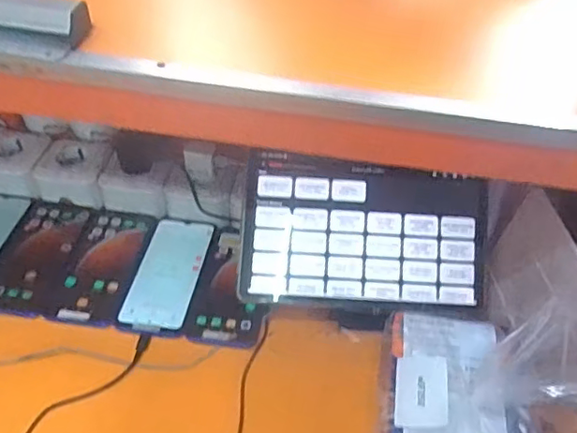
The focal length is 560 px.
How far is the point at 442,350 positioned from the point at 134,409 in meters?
0.296

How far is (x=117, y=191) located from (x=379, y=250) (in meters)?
0.341

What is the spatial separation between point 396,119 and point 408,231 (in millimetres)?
208

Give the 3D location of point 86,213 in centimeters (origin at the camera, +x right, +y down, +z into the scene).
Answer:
(-25.0, -0.4, 70.7)

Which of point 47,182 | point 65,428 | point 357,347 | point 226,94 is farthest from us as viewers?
point 226,94

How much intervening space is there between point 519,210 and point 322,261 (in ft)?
0.660

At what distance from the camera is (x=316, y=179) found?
1.921 feet

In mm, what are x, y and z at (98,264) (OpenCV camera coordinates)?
(-214, 55, 644)

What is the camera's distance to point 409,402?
0.426 meters

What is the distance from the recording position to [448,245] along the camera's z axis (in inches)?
22.57

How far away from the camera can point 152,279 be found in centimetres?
63.2

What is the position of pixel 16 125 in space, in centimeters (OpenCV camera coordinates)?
(-35.7, -12.0, 75.3)

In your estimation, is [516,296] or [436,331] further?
[516,296]

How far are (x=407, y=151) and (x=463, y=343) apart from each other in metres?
0.363

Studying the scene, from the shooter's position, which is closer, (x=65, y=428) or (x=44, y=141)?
(x=65, y=428)

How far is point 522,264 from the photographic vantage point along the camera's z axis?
525mm

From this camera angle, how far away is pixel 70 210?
70.8 cm

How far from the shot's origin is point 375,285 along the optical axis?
1.872 ft

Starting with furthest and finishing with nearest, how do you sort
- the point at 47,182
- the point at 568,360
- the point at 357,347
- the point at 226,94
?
1. the point at 226,94
2. the point at 47,182
3. the point at 357,347
4. the point at 568,360

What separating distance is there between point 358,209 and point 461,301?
0.465 ft

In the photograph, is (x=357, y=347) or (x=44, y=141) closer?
(x=357, y=347)

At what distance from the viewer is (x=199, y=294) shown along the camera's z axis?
61.7cm

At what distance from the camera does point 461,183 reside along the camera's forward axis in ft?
1.894
